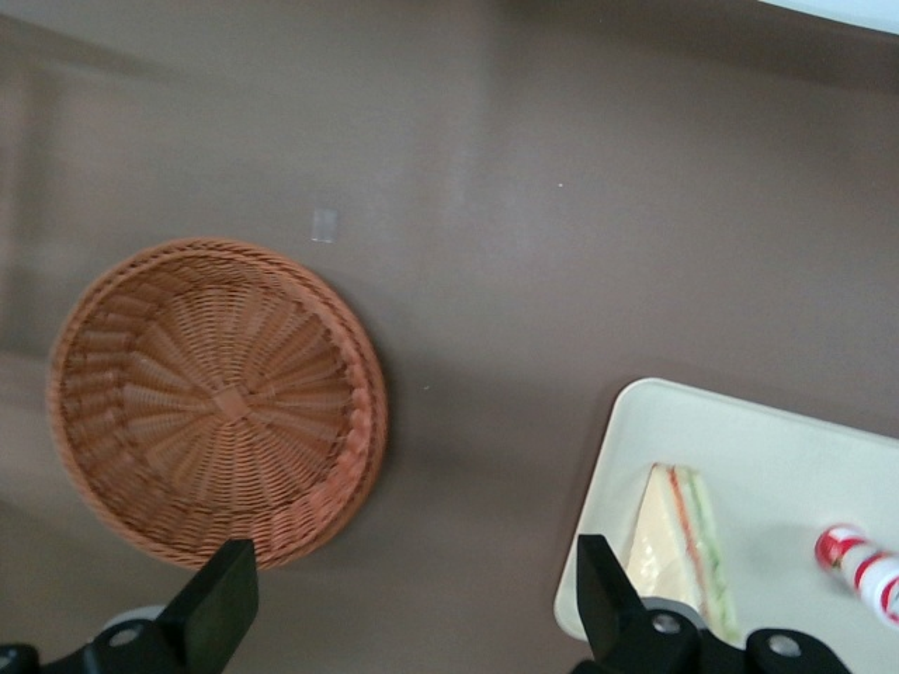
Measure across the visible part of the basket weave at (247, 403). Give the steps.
Real size ~ 29.1 cm
Edge pixels: (49, 403), (385, 403)
Apparent size = 385 - 49 = 336 px
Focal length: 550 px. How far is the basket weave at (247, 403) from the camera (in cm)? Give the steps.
Distance from the camera = focal length * real size / apparent size = 550 * 29.1 / 336 = 47.6 cm
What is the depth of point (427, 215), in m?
0.497
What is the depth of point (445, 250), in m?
0.500
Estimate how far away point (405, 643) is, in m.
0.541
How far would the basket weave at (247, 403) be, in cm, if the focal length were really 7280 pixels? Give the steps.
Distance from the camera = focal length * real size / apparent size = 7280 * 29.1 / 336 = 630.5 cm
